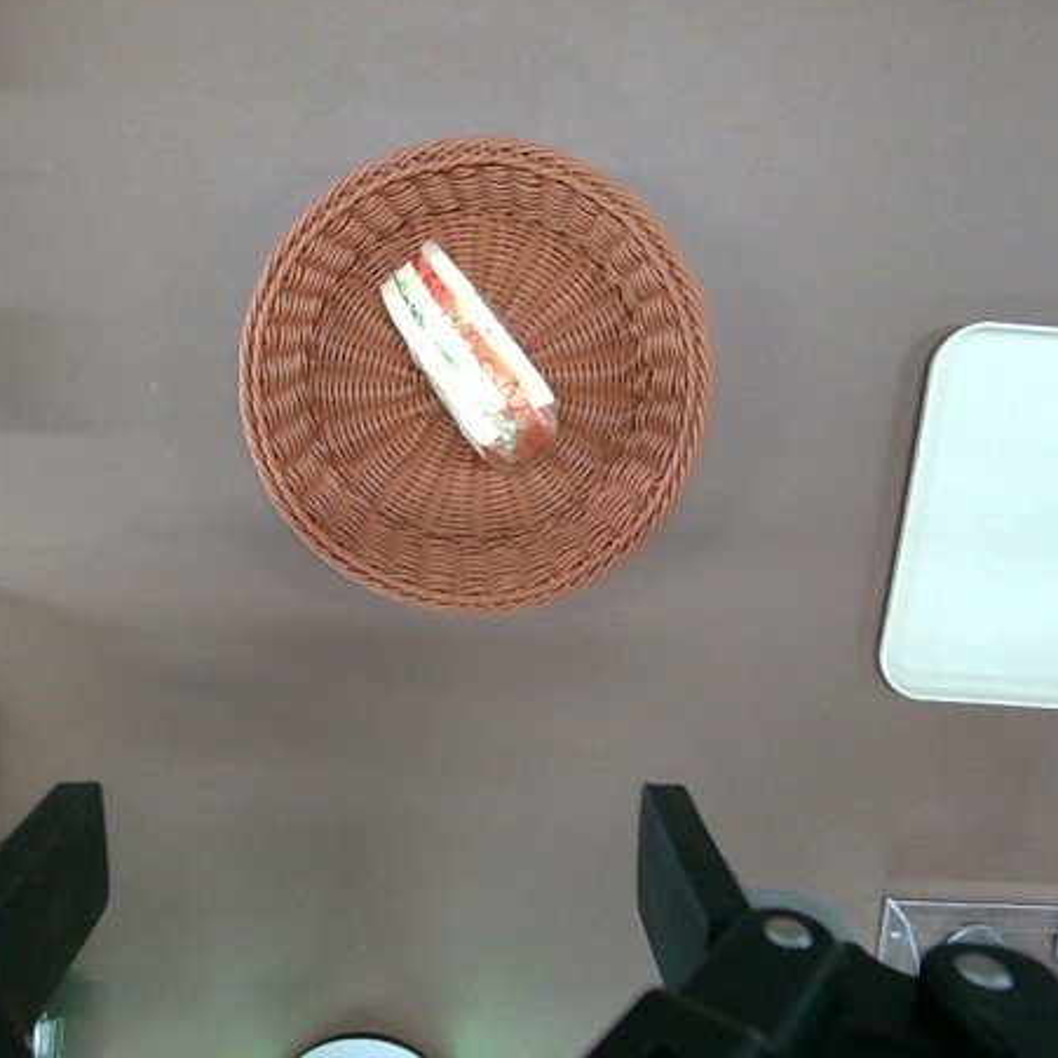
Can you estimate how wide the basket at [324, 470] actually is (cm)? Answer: Close to 29.2 centimetres.
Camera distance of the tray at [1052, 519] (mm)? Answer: About 625 millimetres from the camera.
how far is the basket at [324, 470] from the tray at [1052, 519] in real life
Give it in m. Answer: 0.502 metres or so.
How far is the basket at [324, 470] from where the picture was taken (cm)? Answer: Roughly 61.4 centimetres from the viewpoint.
